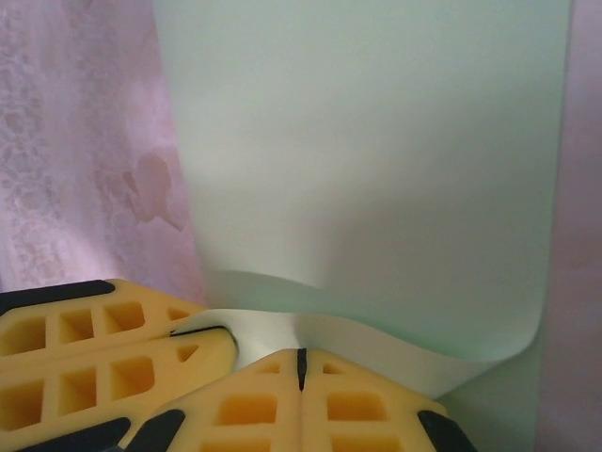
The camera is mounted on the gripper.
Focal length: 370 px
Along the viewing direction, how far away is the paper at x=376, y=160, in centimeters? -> Roughly 7.0 cm from the viewpoint.
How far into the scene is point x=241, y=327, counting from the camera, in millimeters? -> 107 mm.
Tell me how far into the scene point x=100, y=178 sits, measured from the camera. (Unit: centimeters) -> Point x=100, y=178 sits about 17.3 cm away.
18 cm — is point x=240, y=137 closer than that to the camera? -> Yes
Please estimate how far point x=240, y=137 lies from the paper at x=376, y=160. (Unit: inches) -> About 1.6 in apart.
